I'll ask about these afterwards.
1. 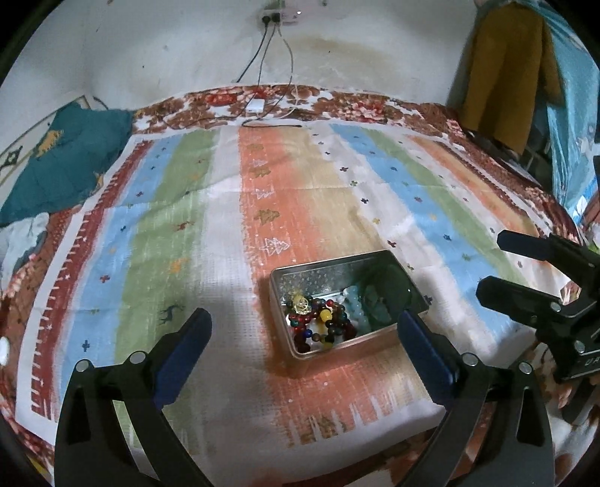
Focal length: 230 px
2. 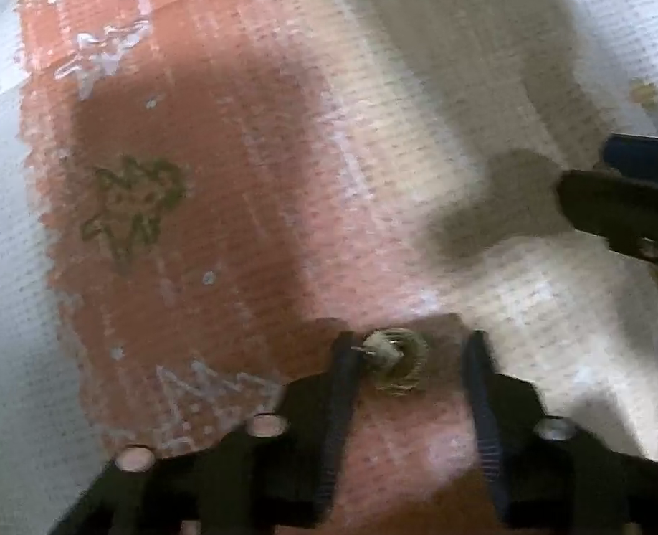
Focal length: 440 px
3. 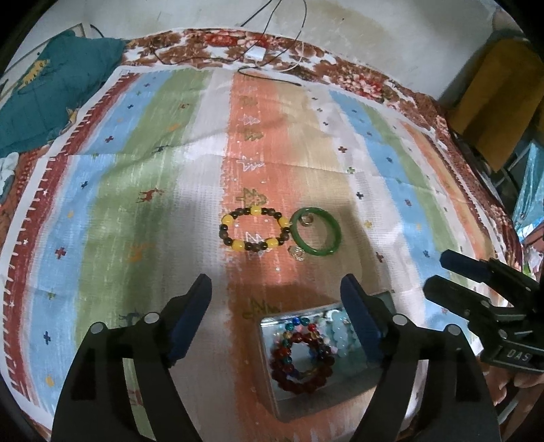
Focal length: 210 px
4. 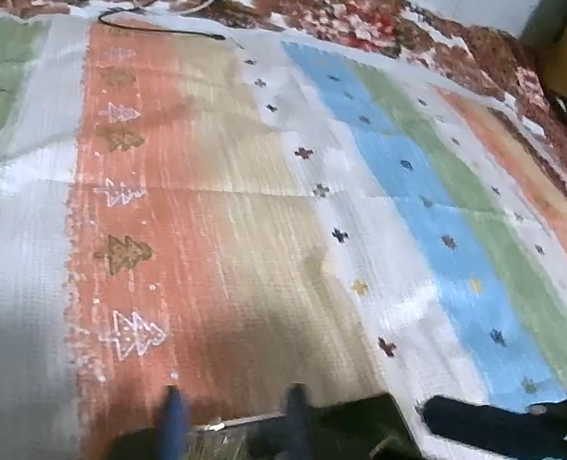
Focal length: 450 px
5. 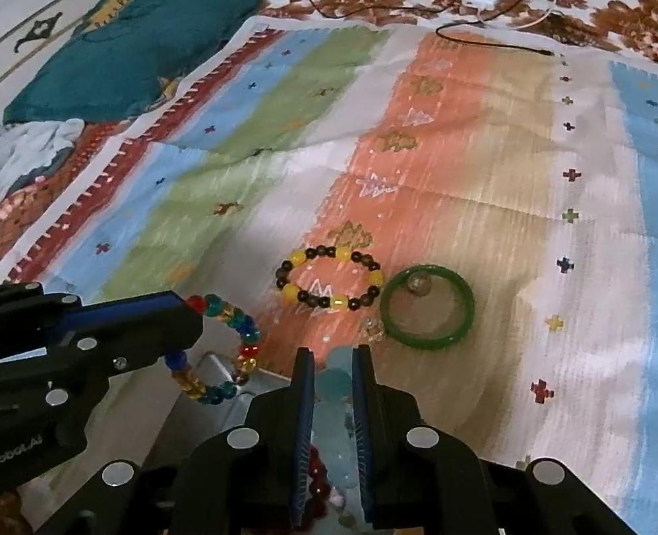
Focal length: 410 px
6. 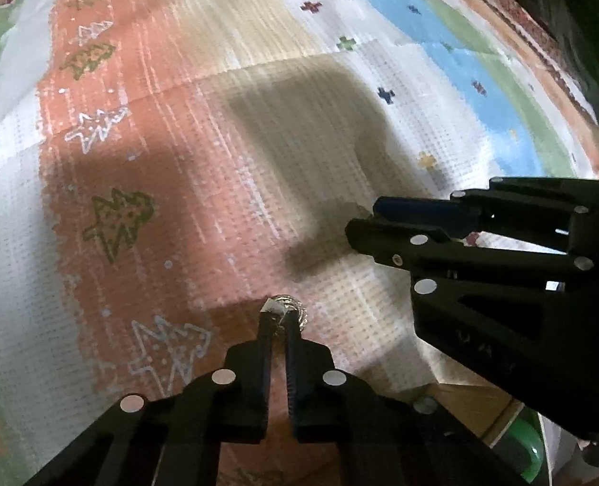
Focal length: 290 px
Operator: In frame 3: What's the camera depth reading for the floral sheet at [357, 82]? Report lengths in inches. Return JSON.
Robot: {"value_in": 27.1}
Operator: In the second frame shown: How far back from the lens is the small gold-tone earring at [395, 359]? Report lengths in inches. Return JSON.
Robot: {"value_in": 4.7}
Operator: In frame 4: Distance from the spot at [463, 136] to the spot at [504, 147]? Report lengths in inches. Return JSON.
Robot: {"value_in": 5.3}
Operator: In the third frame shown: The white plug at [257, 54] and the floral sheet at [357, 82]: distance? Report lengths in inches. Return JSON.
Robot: {"value_in": 17.0}
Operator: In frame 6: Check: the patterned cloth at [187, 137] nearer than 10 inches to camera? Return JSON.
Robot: {"value": true}
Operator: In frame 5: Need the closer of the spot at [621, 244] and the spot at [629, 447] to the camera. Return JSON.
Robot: {"value": "spot at [629, 447]"}
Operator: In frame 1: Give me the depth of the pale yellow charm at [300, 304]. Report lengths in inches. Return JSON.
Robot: {"value_in": 10.1}
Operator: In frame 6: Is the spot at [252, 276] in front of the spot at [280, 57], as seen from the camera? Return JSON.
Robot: {"value": true}
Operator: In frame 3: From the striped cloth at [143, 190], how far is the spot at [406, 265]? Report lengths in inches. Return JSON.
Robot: {"value_in": 16.4}
